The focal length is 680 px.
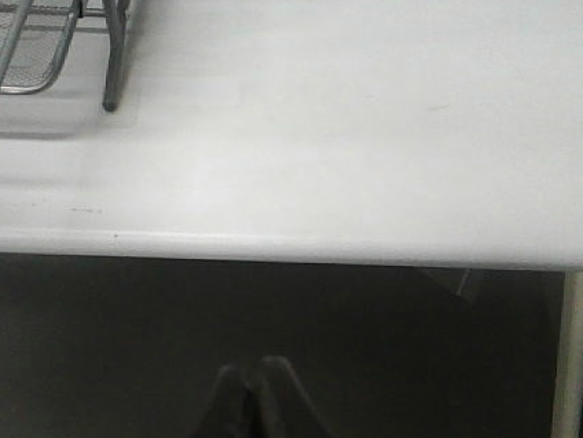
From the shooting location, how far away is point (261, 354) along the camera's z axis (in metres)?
1.188

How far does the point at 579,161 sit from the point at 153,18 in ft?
1.143

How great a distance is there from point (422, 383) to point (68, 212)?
84.8 cm

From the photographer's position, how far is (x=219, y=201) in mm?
461

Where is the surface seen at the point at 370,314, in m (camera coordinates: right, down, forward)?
(0.142, 0.172, 1.227)

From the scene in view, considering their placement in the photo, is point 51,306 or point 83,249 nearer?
point 83,249

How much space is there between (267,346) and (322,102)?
2.454 ft

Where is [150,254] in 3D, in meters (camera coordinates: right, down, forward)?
(-0.094, 0.023, 0.447)

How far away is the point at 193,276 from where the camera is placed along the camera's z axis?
3.754ft

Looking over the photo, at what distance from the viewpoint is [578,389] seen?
94.8cm

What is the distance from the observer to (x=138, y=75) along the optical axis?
1.729 ft

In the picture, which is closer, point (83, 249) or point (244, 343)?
point (83, 249)

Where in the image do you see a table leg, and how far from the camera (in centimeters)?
(572,383), 94.7 centimeters

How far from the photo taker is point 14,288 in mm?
1174

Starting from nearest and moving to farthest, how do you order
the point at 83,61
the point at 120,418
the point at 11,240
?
the point at 11,240 < the point at 83,61 < the point at 120,418

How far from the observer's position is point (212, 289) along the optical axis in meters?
1.157

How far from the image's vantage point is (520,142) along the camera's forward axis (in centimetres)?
49.7

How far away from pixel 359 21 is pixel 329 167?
0.513 ft
